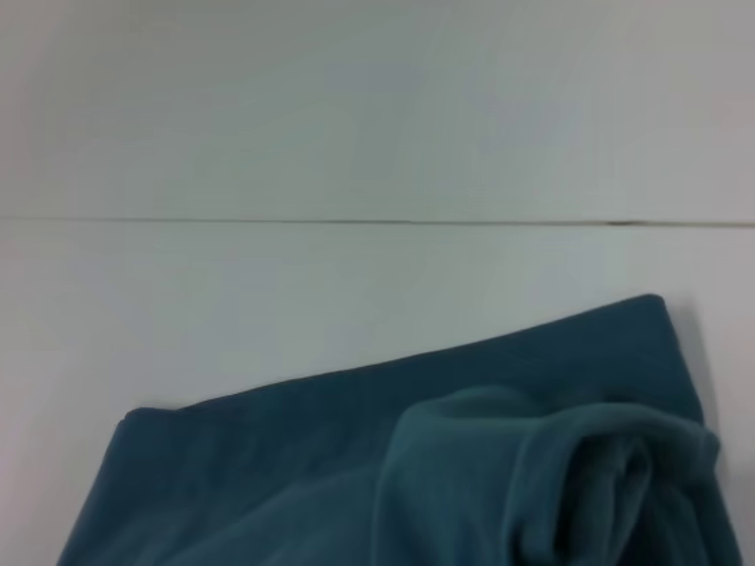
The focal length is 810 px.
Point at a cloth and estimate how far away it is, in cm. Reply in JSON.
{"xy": [554, 444], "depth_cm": 24.8}
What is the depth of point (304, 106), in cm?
50.4
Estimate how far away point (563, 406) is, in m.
0.303
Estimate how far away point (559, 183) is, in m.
0.382
